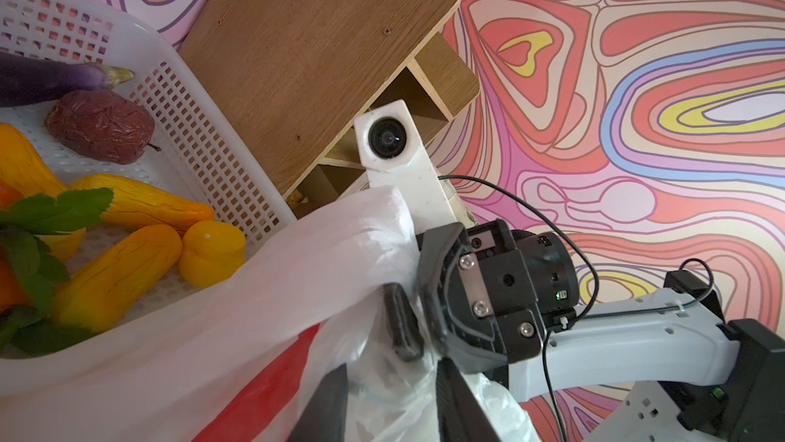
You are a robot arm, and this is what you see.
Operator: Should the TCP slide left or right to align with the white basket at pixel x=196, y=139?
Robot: left
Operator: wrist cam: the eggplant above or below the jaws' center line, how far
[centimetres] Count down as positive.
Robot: -6.0
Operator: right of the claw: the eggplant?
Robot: No
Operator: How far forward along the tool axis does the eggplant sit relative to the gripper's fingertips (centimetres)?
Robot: 25.8
